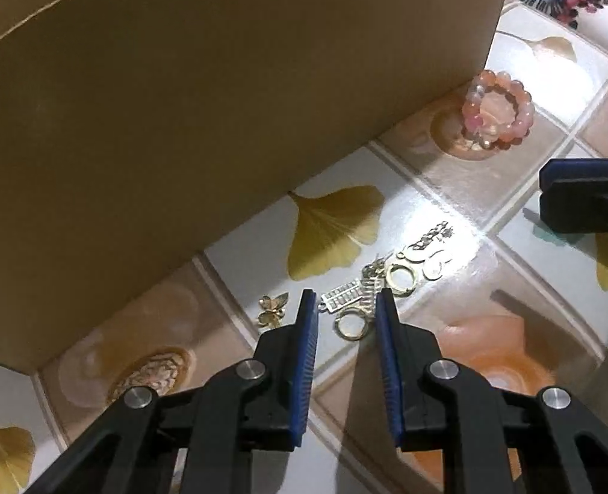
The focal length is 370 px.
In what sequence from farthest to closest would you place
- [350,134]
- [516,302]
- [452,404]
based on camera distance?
1. [350,134]
2. [516,302]
3. [452,404]

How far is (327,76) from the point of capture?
0.12 m

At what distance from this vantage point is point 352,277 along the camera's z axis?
5.48 inches

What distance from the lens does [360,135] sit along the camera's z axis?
0.525ft

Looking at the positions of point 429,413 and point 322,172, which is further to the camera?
point 322,172

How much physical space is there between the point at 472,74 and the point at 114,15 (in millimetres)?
195

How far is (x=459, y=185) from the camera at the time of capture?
15.4 cm

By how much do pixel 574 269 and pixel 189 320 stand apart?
16.1 centimetres

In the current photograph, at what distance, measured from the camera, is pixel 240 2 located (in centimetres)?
7.4

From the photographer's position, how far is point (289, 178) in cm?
15.0

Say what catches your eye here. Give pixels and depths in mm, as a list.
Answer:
- plain brown cardboard box (201, 98): 91 mm
- glossy tabletop (465, 309): 128 mm

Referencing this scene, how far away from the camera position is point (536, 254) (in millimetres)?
134

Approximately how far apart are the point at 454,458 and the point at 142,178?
10.3 cm

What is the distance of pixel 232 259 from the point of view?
0.15 m

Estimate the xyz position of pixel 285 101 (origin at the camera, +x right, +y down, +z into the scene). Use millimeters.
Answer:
(-7, -47, 113)

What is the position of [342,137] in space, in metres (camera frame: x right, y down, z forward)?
(0.016, -0.047, 0.152)

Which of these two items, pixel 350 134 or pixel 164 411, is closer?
pixel 164 411

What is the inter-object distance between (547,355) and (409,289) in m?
0.06
